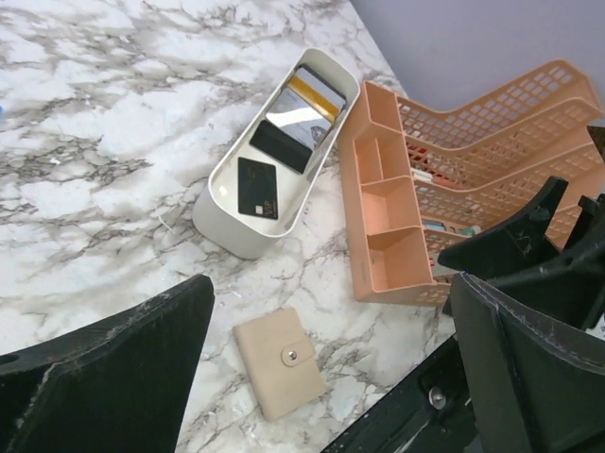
What lateral offset separates the wallet at 275,348 from the gripper's fingertips?
[A] 78 mm left
[B] 78 mm right
A

How far would the fingers have to move in a straight line to touch the black card at 256,172?
[A] 231 mm
[B] 791 mm
[C] 427 mm
C

What's the approach-axis offset to the wallet at 275,348 from the fingertips?
[A] 158 mm
[B] 109 mm
B

